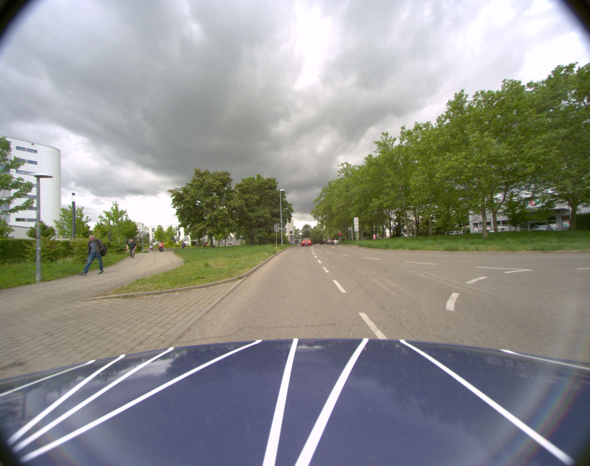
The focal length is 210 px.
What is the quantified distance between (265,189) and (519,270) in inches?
1086

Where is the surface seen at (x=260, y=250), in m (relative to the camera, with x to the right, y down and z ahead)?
(-2.96, 1.28, 17.21)

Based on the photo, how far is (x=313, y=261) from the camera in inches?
512

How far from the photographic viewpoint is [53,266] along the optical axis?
1092 cm

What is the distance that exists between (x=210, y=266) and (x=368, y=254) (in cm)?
1201

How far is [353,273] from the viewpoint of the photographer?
8680 mm

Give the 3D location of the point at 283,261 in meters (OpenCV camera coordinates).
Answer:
(-0.80, 1.68, 13.33)

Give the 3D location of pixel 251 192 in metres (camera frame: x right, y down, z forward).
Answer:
(-6.13, -5.88, 28.73)

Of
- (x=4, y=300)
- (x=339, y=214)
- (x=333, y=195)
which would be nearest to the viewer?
(x=4, y=300)

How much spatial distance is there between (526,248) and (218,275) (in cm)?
2035

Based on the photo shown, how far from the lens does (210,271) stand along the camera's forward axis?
9.18 metres

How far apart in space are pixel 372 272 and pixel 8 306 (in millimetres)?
11236

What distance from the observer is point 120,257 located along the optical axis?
1764 cm

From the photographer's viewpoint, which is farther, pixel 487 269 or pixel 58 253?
pixel 58 253

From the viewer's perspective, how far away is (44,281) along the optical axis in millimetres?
7860

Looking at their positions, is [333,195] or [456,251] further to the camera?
[333,195]

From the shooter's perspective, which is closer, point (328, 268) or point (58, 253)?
point (328, 268)

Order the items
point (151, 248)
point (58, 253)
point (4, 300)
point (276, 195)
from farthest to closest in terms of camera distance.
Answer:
1. point (151, 248)
2. point (276, 195)
3. point (58, 253)
4. point (4, 300)

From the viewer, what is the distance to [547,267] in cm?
884

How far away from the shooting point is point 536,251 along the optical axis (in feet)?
40.3

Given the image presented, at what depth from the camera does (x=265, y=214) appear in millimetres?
28981

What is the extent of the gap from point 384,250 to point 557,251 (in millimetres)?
9899

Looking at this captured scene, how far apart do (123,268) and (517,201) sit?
48.7m
